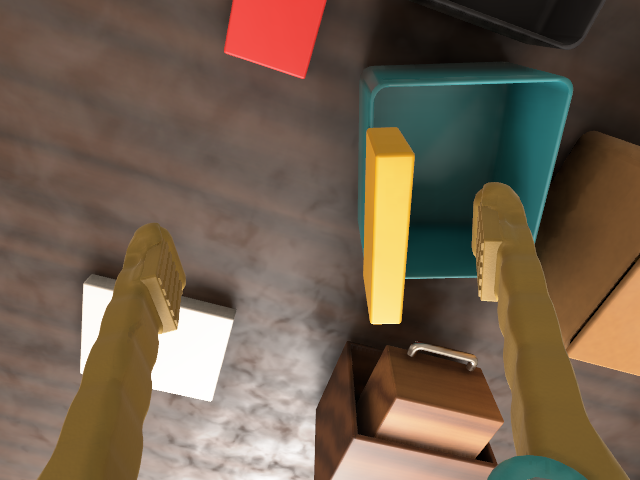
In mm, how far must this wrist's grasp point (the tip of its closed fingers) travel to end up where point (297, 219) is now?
209

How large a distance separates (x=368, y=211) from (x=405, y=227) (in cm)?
3.0

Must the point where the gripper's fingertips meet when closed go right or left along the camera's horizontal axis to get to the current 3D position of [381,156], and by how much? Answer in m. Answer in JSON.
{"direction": "right", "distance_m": 0.027}

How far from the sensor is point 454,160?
0.352 metres

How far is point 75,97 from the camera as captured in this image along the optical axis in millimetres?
333

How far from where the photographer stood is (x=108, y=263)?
1.346 feet

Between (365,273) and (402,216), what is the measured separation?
0.066 meters

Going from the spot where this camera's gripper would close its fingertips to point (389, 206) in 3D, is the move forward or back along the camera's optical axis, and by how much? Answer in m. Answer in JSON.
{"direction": "forward", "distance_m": 0.021}

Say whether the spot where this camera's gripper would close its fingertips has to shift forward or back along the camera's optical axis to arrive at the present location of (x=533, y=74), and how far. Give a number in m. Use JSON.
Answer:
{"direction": "forward", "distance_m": 0.071}

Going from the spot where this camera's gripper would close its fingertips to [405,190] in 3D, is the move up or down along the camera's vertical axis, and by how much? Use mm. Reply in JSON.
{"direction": "up", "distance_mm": 22}

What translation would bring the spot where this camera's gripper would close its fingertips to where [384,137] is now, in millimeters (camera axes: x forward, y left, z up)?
(32, -32, 51)

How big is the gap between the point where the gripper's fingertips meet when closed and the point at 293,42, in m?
0.174

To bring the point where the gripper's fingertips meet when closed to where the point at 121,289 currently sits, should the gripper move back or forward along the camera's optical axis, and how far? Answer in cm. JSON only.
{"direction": "back", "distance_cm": 3.7}

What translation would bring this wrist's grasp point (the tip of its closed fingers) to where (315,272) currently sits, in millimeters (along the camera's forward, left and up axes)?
(236, 5, -34)

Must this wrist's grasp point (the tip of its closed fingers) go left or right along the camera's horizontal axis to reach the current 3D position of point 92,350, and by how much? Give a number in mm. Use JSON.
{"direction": "left", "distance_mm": 63}

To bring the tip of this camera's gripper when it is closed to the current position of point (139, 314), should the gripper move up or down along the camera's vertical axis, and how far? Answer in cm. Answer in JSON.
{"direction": "down", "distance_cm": 2.5}

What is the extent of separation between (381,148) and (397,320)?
0.098m

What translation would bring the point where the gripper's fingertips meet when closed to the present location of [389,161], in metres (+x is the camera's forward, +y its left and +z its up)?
(0.010, -0.031, 0.034)

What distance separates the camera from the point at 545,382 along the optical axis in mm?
83

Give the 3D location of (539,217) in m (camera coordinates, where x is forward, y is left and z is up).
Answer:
(0.281, -0.150, 0.015)
